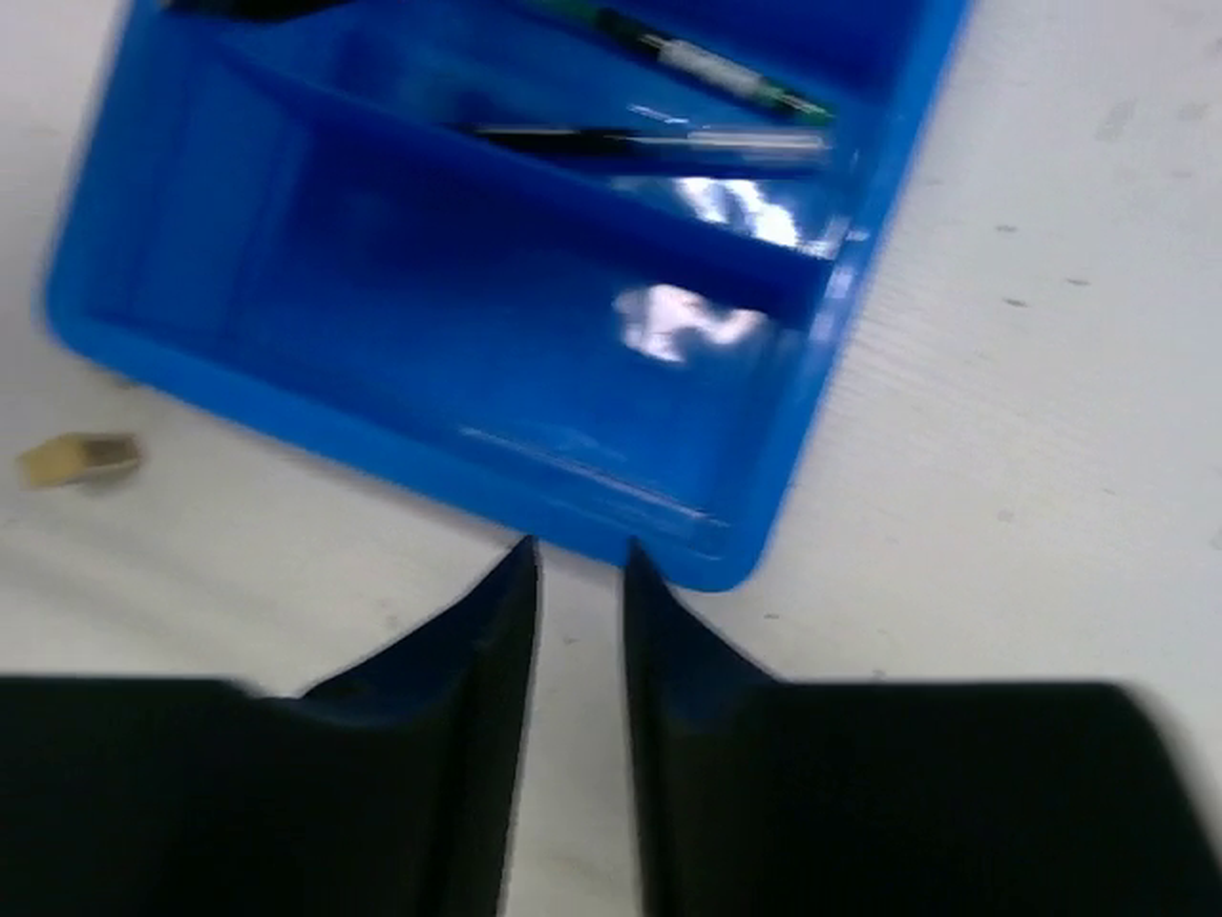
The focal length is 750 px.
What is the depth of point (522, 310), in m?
0.267
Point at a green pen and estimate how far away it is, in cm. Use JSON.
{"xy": [631, 33], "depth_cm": 25.5}
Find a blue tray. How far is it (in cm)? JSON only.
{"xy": [583, 358], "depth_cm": 26.6}
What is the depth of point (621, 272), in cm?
26.3
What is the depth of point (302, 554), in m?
0.281
